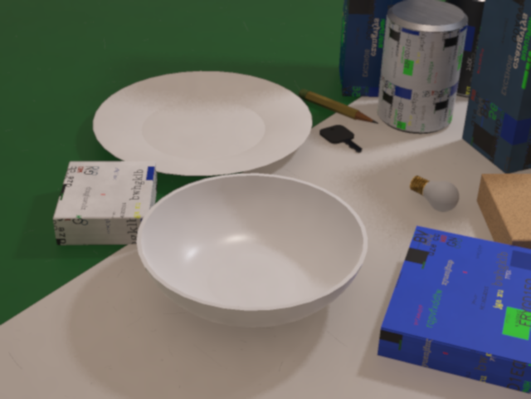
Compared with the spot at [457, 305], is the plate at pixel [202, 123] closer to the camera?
No
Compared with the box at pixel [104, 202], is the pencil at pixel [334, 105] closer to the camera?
No
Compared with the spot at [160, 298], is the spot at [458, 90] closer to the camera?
No
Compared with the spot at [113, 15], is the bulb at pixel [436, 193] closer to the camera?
Yes
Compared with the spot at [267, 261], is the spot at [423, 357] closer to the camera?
Yes
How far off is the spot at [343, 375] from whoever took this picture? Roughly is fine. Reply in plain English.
I'd say 22 inches.
